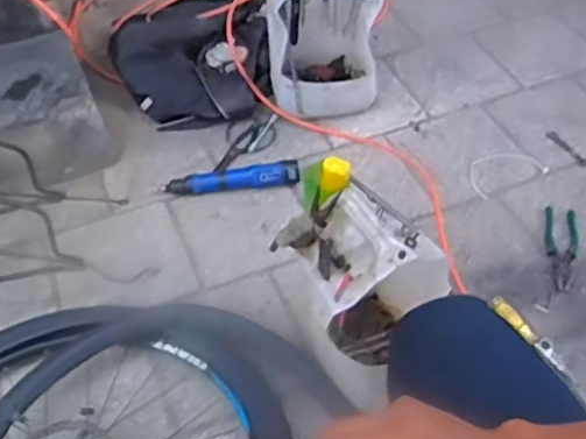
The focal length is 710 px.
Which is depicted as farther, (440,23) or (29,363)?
(440,23)

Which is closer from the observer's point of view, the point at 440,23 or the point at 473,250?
the point at 473,250

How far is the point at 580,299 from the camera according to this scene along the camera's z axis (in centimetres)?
141.6

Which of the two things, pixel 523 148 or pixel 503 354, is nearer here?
pixel 503 354

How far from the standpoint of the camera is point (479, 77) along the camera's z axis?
1.879m

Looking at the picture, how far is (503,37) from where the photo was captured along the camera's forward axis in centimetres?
203.7

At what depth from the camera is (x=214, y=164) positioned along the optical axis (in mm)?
1516

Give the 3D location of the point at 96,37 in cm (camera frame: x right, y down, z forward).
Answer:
(-50.9, -46.9, 182.8)

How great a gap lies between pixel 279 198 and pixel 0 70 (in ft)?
2.047

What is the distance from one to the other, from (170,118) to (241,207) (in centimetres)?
29.3

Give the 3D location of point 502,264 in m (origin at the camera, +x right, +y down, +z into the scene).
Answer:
(0.421, 0.091, 1.419)

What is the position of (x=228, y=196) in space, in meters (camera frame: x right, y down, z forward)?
(-0.131, -0.048, 1.443)

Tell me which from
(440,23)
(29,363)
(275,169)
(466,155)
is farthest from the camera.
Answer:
(440,23)

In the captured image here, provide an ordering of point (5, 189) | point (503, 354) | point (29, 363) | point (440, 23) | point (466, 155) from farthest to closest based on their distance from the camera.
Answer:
point (440, 23), point (466, 155), point (5, 189), point (29, 363), point (503, 354)

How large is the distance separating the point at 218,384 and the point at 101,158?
59.2 centimetres

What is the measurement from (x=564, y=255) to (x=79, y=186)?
1008mm

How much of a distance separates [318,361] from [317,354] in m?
0.014

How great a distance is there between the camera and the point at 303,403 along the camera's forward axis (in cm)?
113.6

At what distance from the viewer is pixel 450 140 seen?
1.669 meters

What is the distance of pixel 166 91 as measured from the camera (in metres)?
1.580

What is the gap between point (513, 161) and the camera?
1.646 metres

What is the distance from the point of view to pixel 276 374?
114.9 cm

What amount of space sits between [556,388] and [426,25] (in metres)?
1.459
